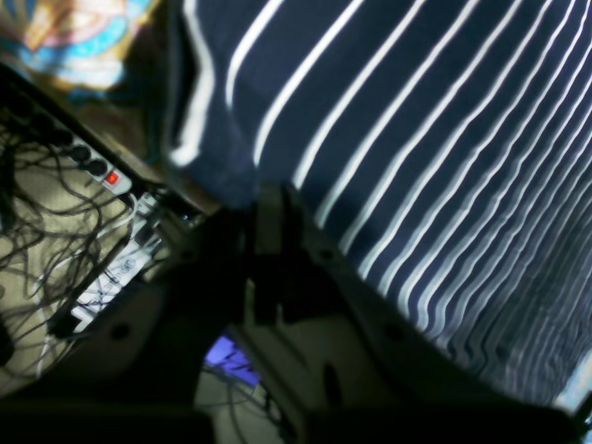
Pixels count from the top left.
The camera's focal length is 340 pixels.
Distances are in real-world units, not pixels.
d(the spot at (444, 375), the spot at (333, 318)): 2.5 cm
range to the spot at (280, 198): 11.0 cm
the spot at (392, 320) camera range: 7.0 cm
